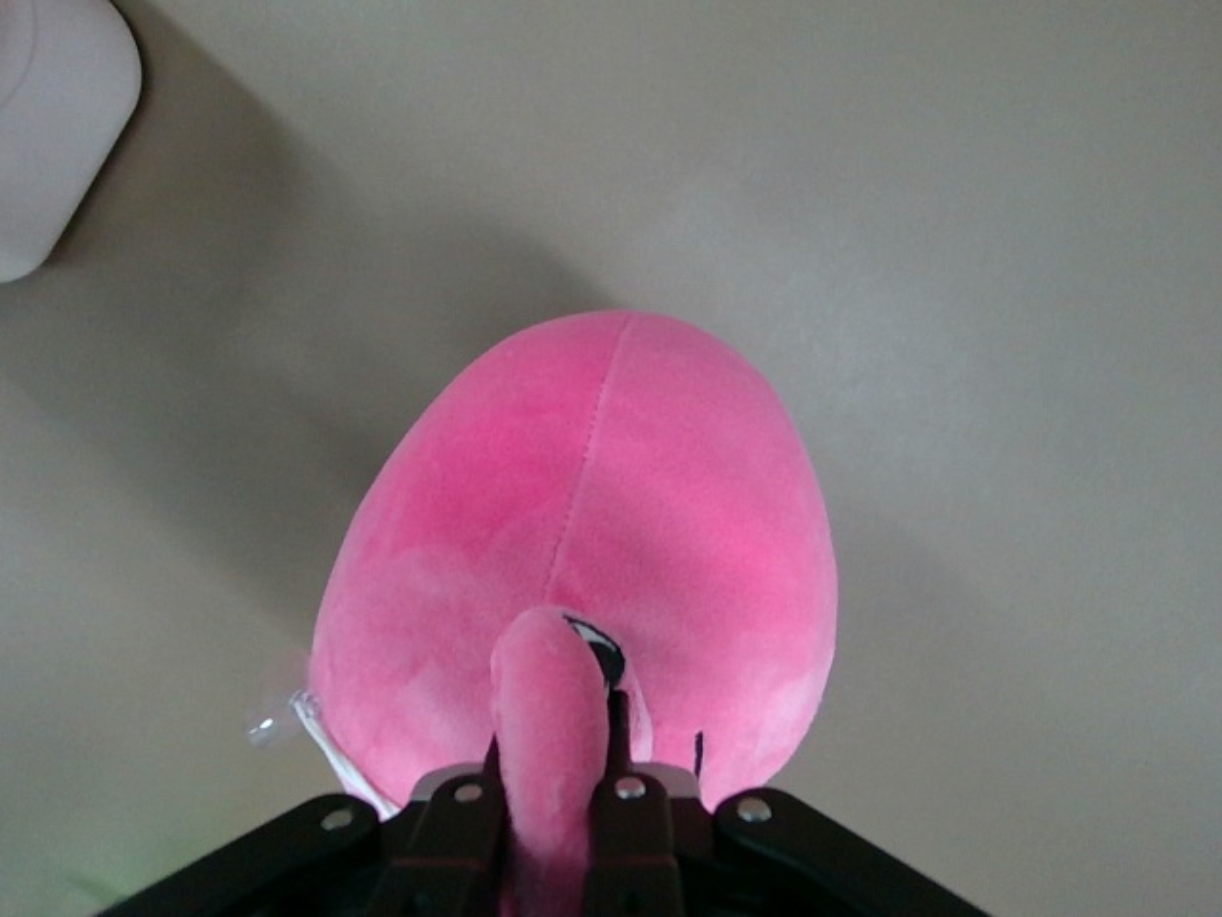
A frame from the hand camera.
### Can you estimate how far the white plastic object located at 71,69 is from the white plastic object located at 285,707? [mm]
approx 410 millimetres

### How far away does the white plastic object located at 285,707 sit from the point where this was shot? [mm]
Looks like 527 millimetres.

